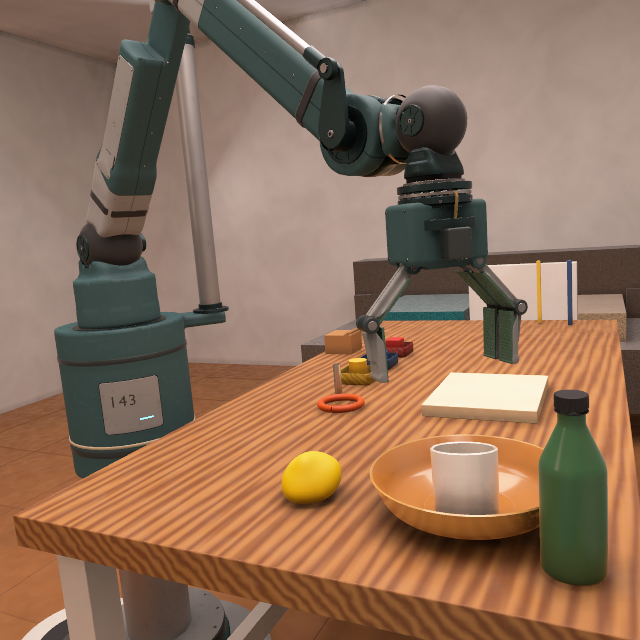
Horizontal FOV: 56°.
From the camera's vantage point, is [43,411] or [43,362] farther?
[43,362]

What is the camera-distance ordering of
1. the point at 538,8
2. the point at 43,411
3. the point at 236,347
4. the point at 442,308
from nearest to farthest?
1. the point at 442,308
2. the point at 538,8
3. the point at 43,411
4. the point at 236,347

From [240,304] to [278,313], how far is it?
1.234 feet

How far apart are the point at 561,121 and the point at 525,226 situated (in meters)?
0.697

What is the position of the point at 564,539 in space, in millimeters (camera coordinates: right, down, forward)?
(254, 228, 618)

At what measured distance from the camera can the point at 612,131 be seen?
147.05 inches

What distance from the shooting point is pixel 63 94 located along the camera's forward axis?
4751 mm

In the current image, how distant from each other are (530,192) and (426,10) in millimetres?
1440

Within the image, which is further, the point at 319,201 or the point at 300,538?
the point at 319,201

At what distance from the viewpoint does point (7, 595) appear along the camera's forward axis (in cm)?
199.3

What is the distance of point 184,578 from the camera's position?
768 millimetres

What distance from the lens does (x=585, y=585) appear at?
24.41 inches

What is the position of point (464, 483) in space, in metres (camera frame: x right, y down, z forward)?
(0.170, 0.193, 0.702)

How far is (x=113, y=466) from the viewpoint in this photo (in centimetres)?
106.4

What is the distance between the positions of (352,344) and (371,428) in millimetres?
689

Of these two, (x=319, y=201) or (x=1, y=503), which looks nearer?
(x=1, y=503)

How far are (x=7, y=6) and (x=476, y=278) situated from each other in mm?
4300

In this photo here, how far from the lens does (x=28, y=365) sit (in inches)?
175.19

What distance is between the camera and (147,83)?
3.598ft

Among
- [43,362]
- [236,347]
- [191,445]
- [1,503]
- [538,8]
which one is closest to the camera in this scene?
[191,445]

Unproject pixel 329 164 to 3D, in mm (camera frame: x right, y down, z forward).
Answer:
(12, -204, 782)

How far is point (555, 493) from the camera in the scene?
24.28 inches

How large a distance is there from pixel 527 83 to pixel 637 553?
12.548 feet
